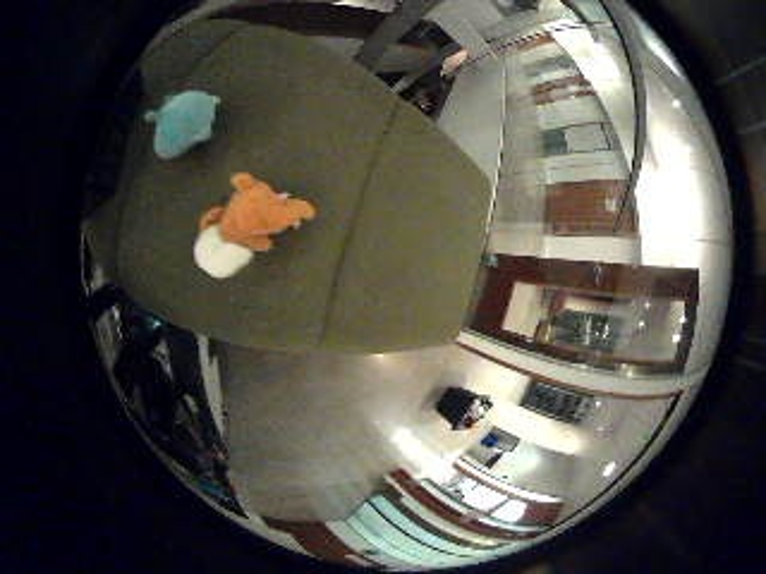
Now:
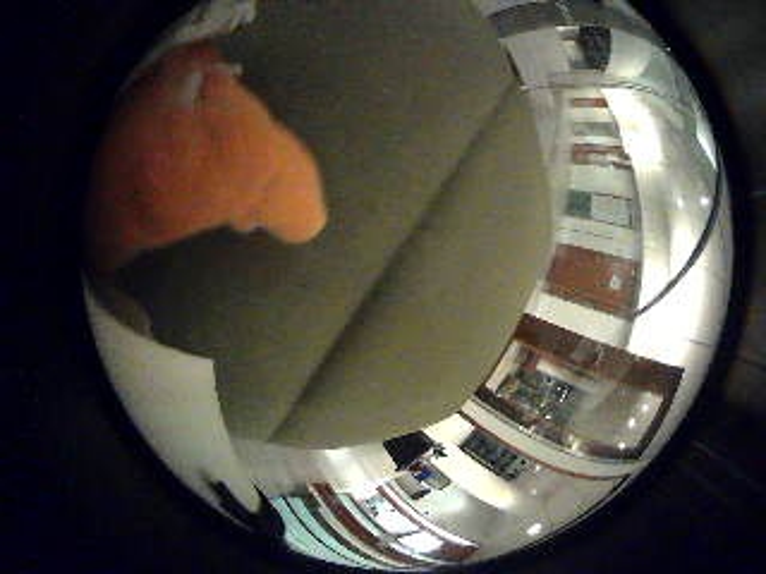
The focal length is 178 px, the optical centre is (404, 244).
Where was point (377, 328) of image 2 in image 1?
[355, 257]
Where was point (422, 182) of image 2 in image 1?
[353, 198]
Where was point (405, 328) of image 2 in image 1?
[370, 256]
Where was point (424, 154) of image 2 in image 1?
[350, 187]
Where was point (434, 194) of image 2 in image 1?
[361, 200]
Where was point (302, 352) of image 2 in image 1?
[329, 270]
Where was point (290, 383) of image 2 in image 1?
[328, 288]
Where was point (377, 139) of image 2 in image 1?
[331, 192]
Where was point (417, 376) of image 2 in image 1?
[392, 287]
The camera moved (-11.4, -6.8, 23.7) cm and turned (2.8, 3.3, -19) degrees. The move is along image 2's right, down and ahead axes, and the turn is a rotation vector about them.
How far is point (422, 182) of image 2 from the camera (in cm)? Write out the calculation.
In image 1: (353, 198)
Lens distortion: small
Without the rotation = (353, 198) rotated by (-2.8, -3.3, 19) degrees = (359, 191)
Shift in x = 359 − 422 = -63 px
Pixels from centre = 359 − 404 = -45 px
Depth = (focal length × move right − pixels from centre × move ahead) / shift = (178 × (-11.4) − (-45) × 23.7) / (-63) = (-2029.2 − (-1066.5)) / (-63) = -962.7 / (-63) = 15.3 cm
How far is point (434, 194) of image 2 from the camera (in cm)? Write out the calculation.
In image 1: (361, 200)
Lens distortion: small
Without the rotation = (361, 200) rotated by (-2.8, -3.3, 19) degrees = (366, 195)
Shift in x = 366 − 434 = -68 px
Pixels from centre = 366 − 404 = -38 px
Depth = (focal length × move right − pixels from centre × move ahead) / shift = (178 × (-11.4) − (-38) × 23.7) / (-68) = (-2029.2 − (-900.6)) / (-68) = -1128.6 / (-68) = 16.6 cm
